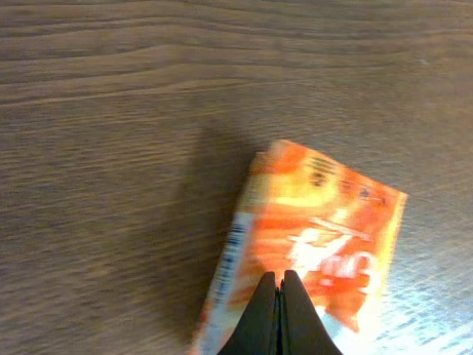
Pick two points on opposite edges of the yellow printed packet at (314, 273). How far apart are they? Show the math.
Physical size ≈ 5.6 cm
Opposite edges: (226, 243), (379, 295)
Size in pixels = √((379 − 226)² + (295 − 243)²) = 162 px
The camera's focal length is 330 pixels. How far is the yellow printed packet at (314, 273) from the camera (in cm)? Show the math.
Distance = focal length × physical size / size in pixels = 330 × 5.6 / 162 = 11.4 cm
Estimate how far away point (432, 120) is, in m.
0.17
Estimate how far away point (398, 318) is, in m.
0.14
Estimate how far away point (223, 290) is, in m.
0.10
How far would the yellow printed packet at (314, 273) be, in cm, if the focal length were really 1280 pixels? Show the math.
Distance = focal length × physical size / size in pixels = 1280 × 5.6 / 162 = 44.2 cm
